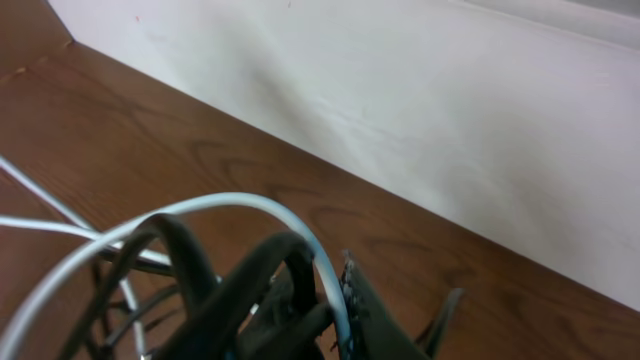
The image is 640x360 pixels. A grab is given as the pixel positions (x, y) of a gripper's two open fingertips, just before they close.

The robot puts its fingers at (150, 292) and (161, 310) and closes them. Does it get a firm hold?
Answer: Yes

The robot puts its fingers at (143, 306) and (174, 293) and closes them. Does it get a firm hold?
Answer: No

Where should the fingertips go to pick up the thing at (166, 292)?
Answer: [[150, 290], [162, 312]]

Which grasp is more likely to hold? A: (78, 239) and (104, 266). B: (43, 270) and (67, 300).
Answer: B

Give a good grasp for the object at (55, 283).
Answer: [[49, 266], [77, 287]]

